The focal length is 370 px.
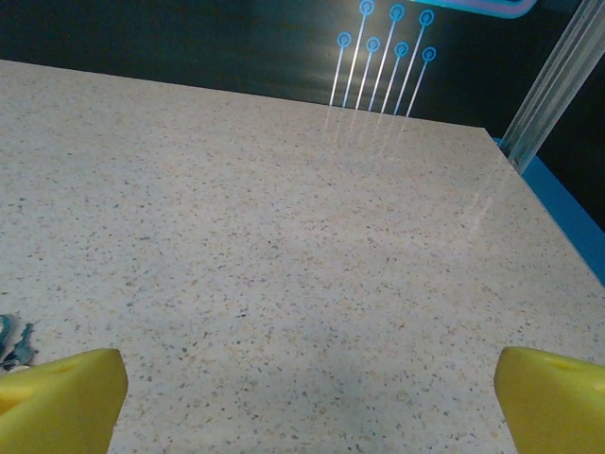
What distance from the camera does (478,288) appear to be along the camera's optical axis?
30.3cm

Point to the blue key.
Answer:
(17,344)

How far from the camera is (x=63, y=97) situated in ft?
1.374

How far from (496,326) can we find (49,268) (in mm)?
325

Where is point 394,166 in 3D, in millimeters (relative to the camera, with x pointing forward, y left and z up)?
(420, -103, 73)

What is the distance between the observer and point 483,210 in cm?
38.5

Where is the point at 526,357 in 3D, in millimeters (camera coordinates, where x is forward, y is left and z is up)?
(83, -50, -28)

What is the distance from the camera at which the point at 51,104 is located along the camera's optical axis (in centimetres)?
40.5

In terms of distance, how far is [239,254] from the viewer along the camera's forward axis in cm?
29.0

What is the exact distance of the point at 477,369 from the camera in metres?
0.248

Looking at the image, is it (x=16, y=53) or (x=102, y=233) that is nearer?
(x=102, y=233)

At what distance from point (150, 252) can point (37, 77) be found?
335 mm

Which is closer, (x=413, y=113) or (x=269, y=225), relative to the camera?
(x=269, y=225)

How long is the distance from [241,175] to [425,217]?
7.29 inches

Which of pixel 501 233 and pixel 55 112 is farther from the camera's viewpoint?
pixel 55 112

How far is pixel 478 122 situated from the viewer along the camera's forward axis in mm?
532

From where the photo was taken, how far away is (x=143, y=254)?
274 millimetres

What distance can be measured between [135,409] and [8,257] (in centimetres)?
15.0
